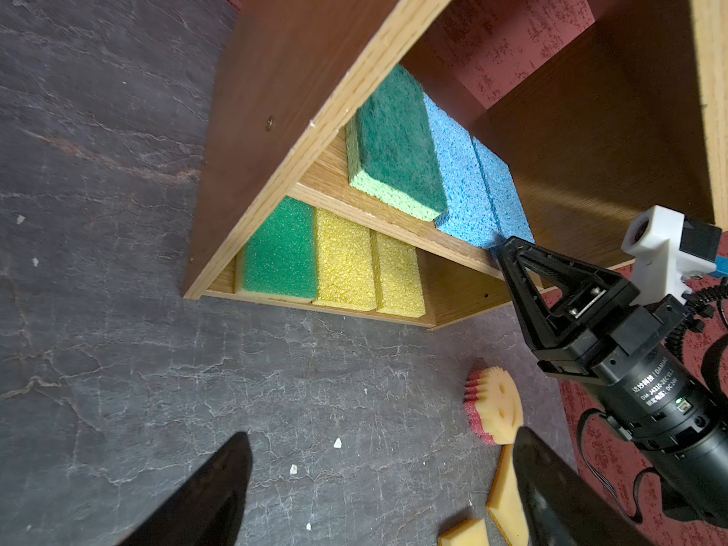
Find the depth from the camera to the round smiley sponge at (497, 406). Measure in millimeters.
435 mm.
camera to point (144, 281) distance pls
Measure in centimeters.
25 cm.
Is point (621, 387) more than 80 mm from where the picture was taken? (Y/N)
Y.
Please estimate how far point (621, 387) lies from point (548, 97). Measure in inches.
13 in.
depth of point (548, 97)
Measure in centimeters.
36 cm.
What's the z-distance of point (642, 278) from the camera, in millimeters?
211 mm.
